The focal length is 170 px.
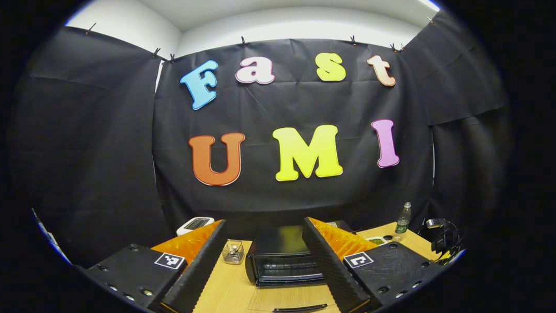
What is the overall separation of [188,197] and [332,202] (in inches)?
27.81

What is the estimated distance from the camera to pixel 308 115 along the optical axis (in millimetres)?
782

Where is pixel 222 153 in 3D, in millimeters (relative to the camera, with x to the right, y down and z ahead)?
(-265, -17, 765)

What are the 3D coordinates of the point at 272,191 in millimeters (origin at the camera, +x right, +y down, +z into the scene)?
(-25, 180, 734)

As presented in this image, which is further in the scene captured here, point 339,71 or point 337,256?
point 339,71

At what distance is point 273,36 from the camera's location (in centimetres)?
84.5

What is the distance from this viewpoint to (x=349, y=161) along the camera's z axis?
29.46 inches

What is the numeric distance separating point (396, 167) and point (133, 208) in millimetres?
1353

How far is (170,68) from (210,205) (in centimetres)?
99.5

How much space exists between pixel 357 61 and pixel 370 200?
3.002 feet

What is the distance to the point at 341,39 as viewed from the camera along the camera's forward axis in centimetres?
81.3

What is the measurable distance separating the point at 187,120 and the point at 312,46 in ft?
2.90

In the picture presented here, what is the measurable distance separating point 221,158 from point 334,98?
26.32 inches

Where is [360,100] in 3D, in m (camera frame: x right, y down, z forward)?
(0.447, -0.332, 0.757)

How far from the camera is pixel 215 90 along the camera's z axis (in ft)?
2.59

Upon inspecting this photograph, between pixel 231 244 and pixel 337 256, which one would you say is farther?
pixel 231 244

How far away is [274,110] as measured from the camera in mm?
788

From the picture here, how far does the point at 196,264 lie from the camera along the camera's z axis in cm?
6.5

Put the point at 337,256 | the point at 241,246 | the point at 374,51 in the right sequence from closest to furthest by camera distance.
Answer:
1. the point at 337,256
2. the point at 241,246
3. the point at 374,51

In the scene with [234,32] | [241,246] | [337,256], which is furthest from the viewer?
[234,32]

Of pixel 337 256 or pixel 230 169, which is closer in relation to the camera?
pixel 337 256

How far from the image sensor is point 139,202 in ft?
1.85

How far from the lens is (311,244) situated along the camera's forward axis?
0.382 ft
